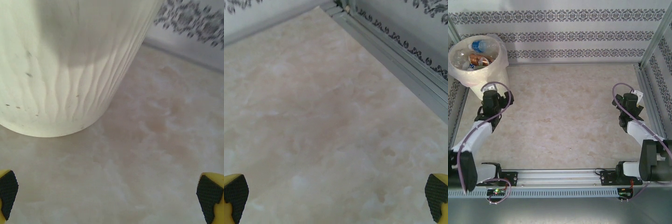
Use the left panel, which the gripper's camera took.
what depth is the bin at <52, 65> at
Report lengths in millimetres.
The bin at <52, 65> sits about 135 millimetres away.
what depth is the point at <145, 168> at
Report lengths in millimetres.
The point at <145, 168> sits about 267 millimetres away.
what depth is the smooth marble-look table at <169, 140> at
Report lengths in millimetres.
The smooth marble-look table at <169, 140> sits about 303 millimetres away.
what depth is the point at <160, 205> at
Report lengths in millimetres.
The point at <160, 205> sits about 243 millimetres away.
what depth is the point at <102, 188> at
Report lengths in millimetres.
The point at <102, 188> sits about 237 millimetres away.
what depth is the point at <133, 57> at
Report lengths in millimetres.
The point at <133, 57> sits about 197 millimetres away.
